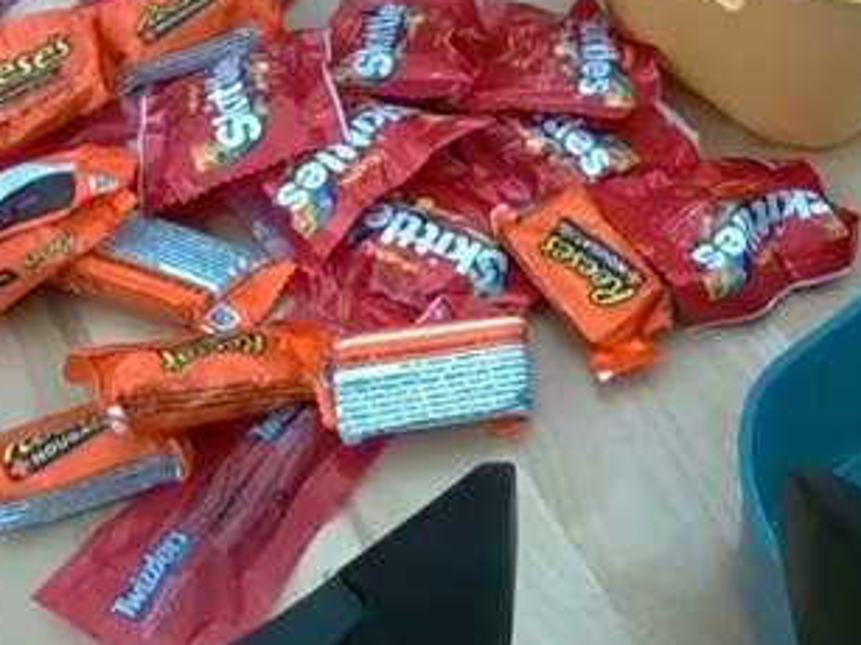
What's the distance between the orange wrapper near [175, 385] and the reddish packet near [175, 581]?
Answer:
Roughly 5.1 cm.
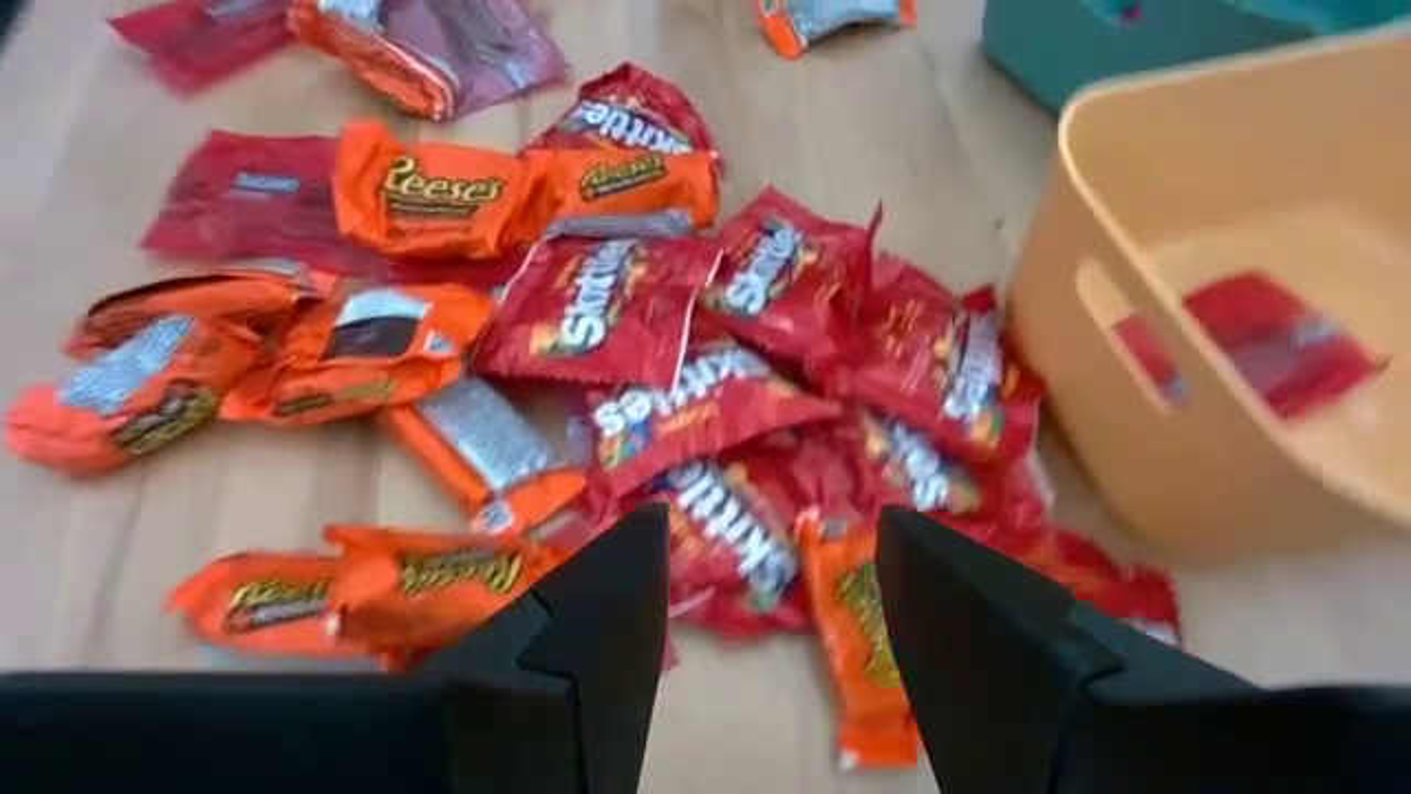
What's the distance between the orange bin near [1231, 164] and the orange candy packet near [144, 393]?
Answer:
Roughly 37.5 cm.
